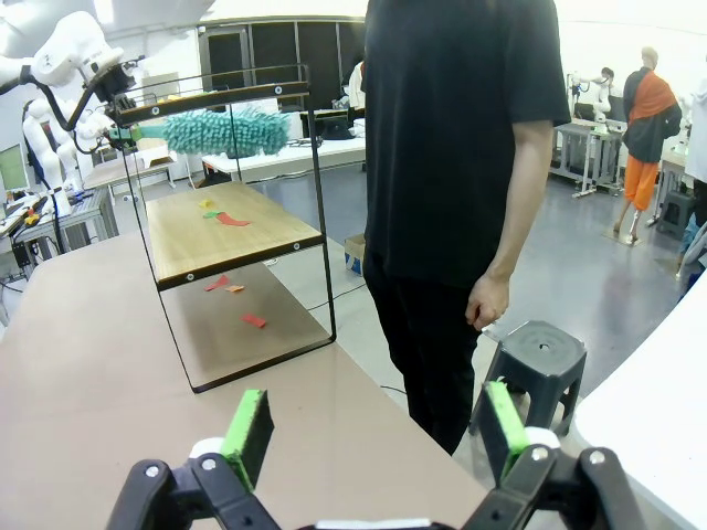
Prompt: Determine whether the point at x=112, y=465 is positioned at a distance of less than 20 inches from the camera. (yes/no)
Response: Yes.

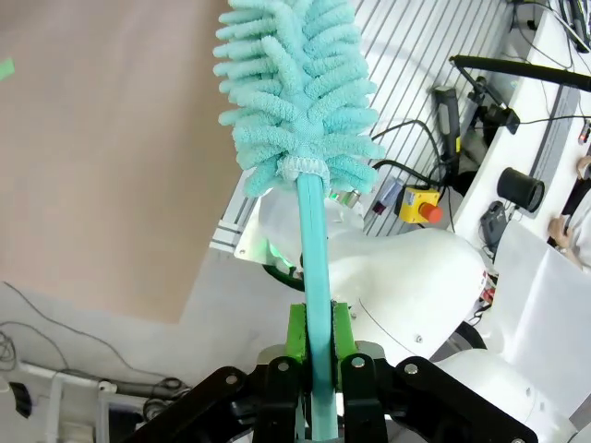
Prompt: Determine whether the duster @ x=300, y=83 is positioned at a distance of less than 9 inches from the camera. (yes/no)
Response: Yes.

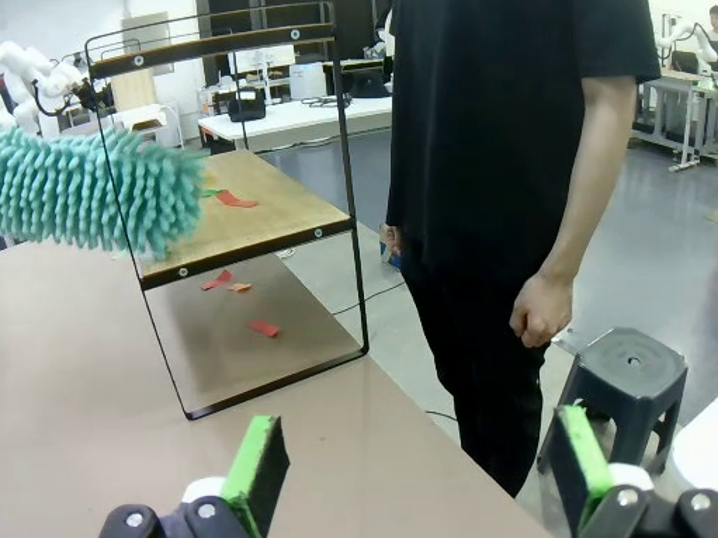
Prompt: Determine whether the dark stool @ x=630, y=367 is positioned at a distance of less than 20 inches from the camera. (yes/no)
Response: No.

